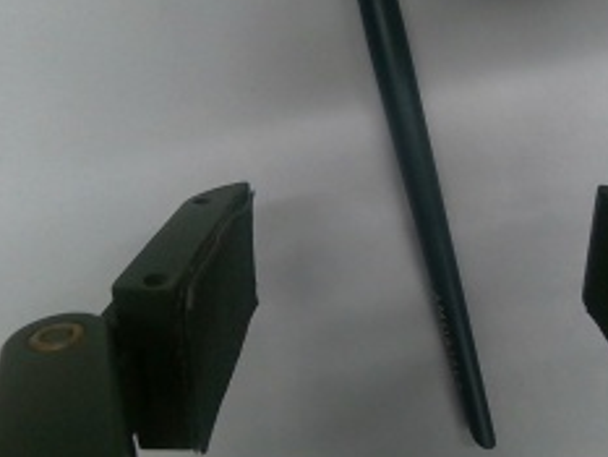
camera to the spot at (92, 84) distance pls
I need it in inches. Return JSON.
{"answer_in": 4.8}
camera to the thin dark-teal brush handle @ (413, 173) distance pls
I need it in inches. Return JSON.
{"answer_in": 4.7}
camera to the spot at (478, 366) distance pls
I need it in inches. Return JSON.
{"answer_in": 5.0}
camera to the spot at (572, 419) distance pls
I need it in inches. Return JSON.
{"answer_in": 5.0}
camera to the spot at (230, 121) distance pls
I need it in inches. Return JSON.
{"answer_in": 4.8}
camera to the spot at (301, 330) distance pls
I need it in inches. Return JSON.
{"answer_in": 5.0}
